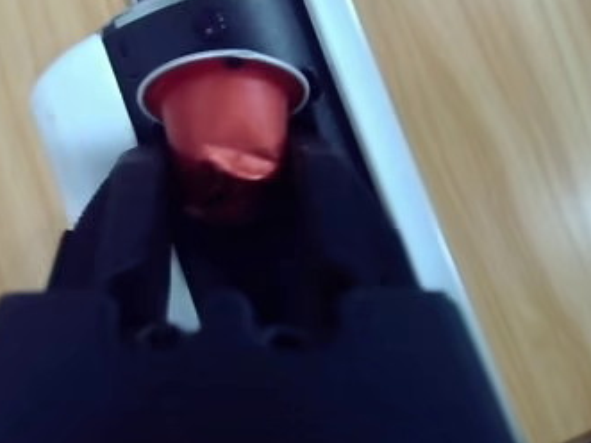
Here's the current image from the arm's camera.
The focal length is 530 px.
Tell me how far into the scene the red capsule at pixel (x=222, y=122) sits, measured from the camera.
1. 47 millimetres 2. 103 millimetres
2
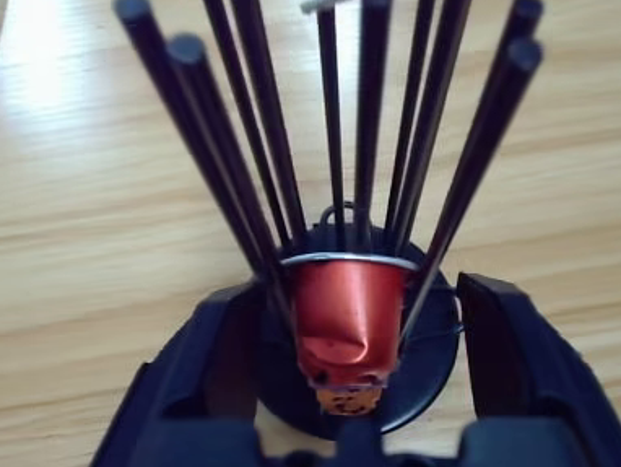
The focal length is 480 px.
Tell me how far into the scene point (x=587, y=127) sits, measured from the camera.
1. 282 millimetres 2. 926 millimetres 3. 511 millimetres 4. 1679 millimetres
1
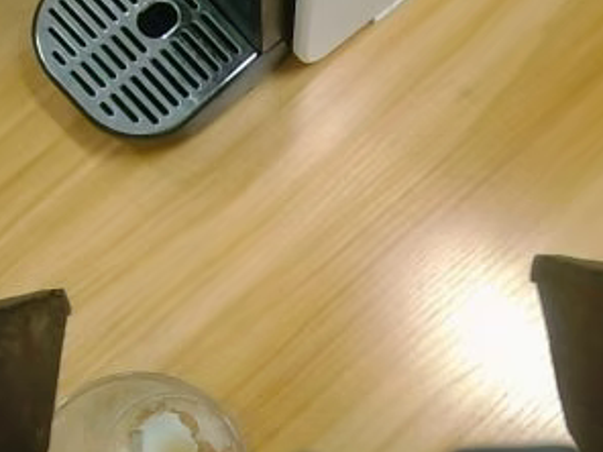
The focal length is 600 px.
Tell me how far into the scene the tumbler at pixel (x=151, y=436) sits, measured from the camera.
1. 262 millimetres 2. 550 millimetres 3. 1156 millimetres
1
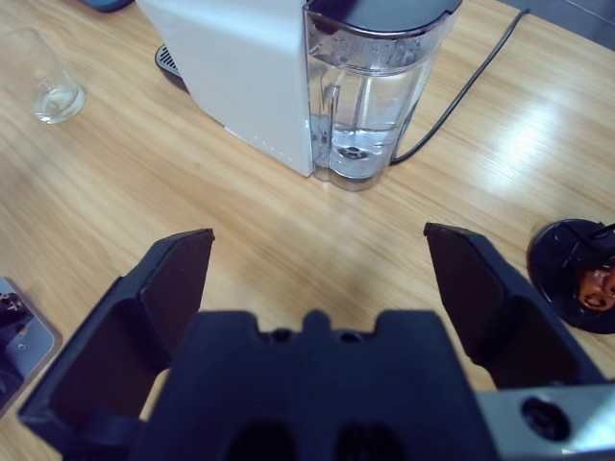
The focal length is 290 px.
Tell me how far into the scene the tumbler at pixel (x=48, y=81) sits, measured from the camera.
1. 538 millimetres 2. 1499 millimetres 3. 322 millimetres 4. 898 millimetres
3
